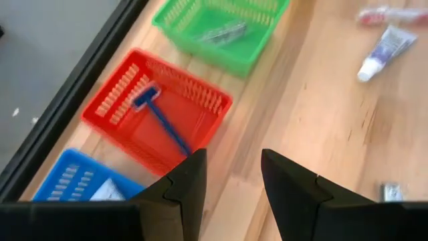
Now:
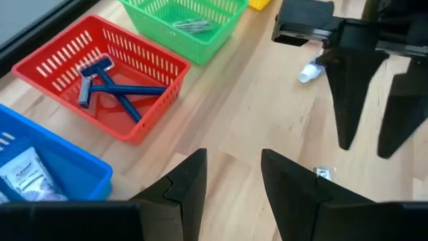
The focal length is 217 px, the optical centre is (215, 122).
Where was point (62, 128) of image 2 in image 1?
[126, 160]
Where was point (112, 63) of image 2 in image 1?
[157, 92]
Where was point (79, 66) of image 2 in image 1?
[129, 99]
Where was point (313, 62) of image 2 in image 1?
[375, 54]
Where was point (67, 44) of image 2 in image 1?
[116, 84]
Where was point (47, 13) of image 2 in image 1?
[93, 47]
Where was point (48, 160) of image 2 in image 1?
[121, 191]
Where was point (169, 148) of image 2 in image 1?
[223, 171]
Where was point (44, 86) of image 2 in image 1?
[102, 126]
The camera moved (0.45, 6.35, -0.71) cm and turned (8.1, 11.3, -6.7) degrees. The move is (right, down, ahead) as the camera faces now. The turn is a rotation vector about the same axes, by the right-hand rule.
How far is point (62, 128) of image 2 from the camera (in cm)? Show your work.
Same point in image 1: (126, 160)
Lens distortion: small
Without the rotation = (126, 160) rotated by (-8.1, -11.3, 6.7) degrees = (60, 184)
Shift in y = 184 - 128 = 56 px
Pixels from centre = 184 - 122 = 62 px
Depth = (focal length * move down - pixels from centre * move ahead) / shift = (217 * 6.35 - 62 * (-0.71)) / 56 = (1377.95 - (-44.02)) / 56 = 1421.97 / 56 = 25.4 cm
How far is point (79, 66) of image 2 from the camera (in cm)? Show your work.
Same point in image 1: (129, 99)
Lens distortion: small
Without the rotation = (129, 99) rotated by (-8.1, -11.3, 6.7) degrees = (78, 116)
Shift in y = 116 - 66 = 50 px
Pixels from centre = 116 - 122 = -6 px
Depth = (focal length * move down - pixels from centre * move ahead) / shift = (217 * 6.35 - (-6) * (-0.71)) / 50 = (1377.95 - 4.26) / 50 = 1373.69 / 50 = 27.5 cm
